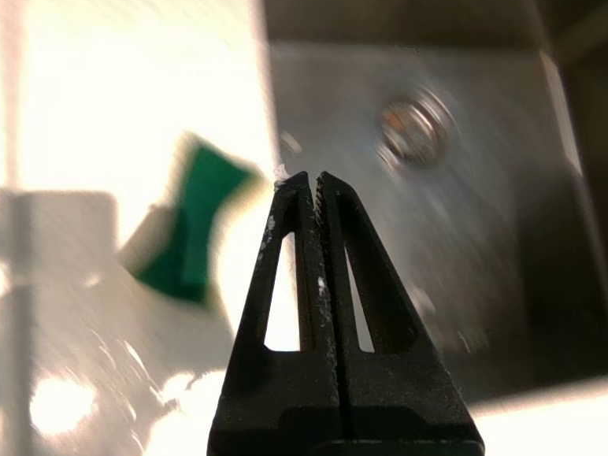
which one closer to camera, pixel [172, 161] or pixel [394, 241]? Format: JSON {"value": "pixel [172, 161]"}
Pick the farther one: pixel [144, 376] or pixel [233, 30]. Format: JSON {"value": "pixel [233, 30]"}
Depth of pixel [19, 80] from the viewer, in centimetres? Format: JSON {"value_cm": 28}
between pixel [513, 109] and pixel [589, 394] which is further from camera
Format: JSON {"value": "pixel [513, 109]"}
